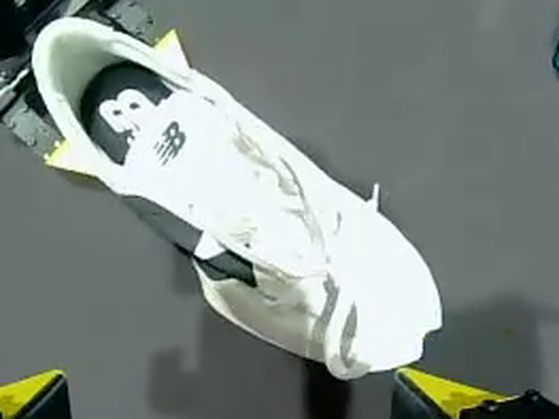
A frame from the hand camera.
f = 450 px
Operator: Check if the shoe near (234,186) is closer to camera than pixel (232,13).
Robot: Yes
